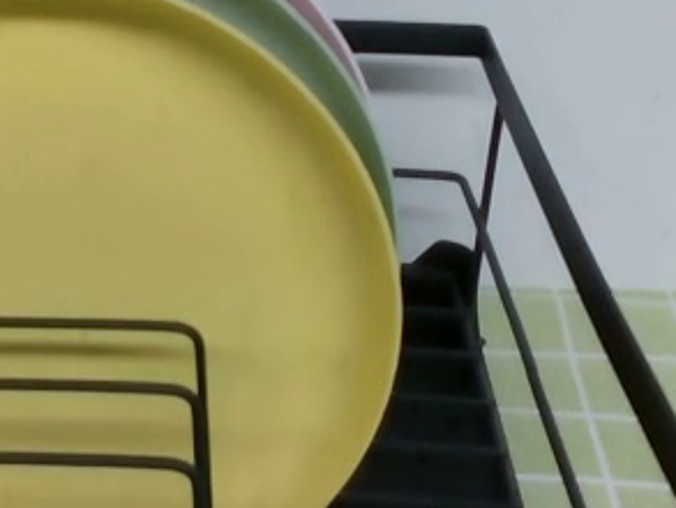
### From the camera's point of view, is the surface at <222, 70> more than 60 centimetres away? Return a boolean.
false

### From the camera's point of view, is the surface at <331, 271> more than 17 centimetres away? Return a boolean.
true

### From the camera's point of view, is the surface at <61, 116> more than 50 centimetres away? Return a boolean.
false

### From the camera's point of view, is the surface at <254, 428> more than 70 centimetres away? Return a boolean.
false

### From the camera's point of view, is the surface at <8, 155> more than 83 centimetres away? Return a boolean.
false

